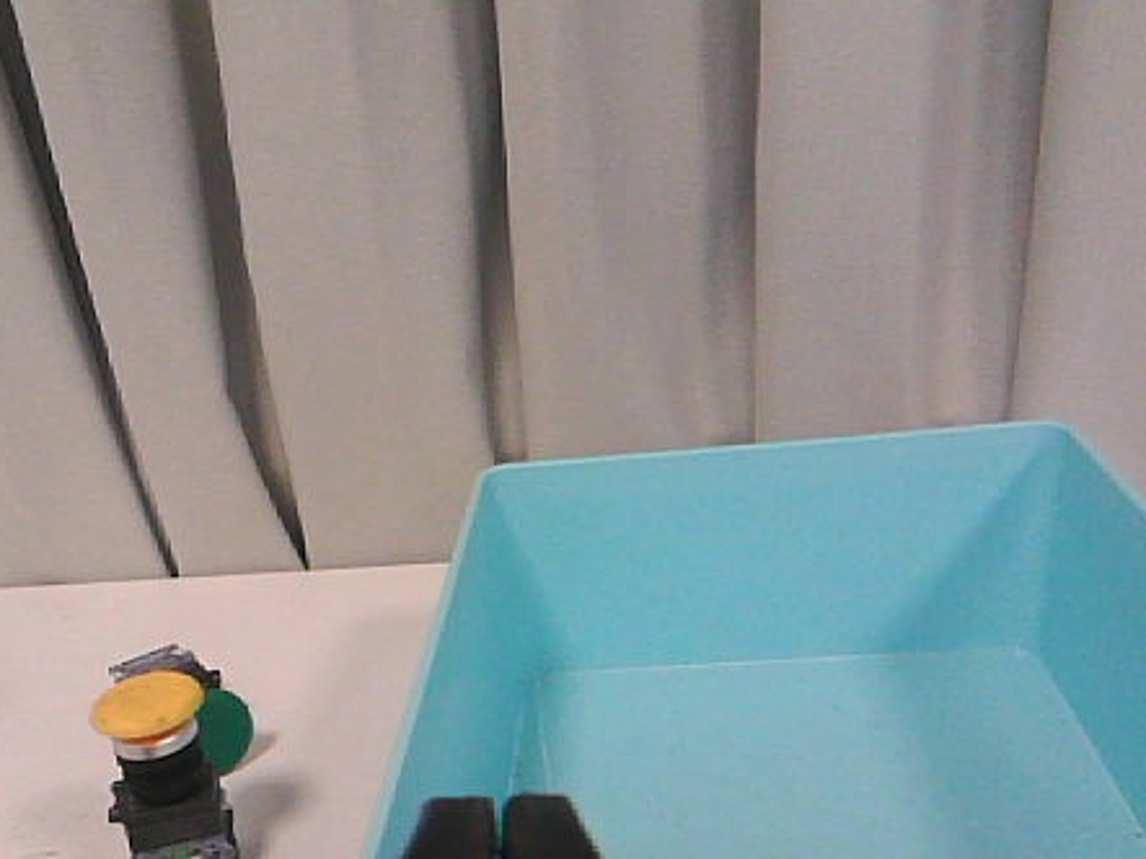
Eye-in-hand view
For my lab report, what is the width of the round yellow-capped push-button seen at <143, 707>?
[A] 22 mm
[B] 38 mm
[B]
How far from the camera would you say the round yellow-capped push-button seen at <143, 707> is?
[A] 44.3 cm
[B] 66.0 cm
[A]
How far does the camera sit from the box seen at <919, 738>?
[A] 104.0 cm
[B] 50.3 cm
[B]
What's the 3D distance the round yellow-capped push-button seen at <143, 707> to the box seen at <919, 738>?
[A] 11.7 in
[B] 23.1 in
[A]
